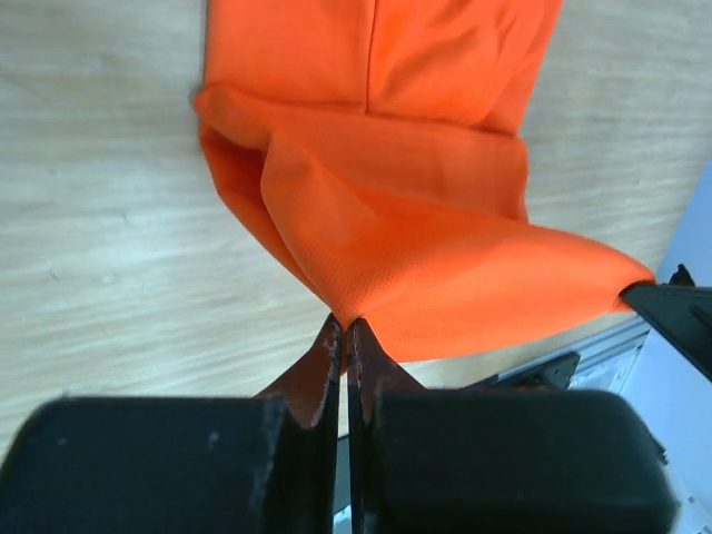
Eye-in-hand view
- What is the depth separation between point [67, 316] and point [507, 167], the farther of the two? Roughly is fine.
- Approx. 105 mm.
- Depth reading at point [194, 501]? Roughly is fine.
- Approx. 29 mm.
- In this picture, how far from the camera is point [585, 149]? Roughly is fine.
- Approx. 412 mm.
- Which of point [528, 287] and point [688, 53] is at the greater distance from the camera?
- Point [688, 53].
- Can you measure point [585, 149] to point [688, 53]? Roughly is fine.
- Approx. 149 mm.
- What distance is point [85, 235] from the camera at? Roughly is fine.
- Approx. 226 mm.
